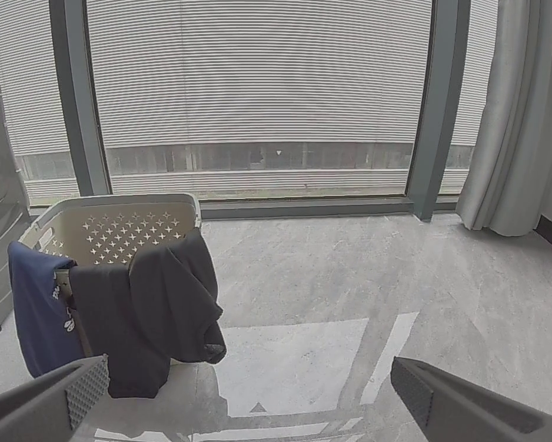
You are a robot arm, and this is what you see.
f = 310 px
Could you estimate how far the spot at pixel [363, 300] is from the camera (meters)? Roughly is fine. Somewhere near 0.92 m.
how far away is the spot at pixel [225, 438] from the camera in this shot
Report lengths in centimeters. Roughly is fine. I'd estimate 54 cm.
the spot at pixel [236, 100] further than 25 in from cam Yes.
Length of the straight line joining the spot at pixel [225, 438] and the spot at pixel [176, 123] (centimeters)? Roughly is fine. Just about 110 cm.
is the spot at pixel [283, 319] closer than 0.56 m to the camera No.
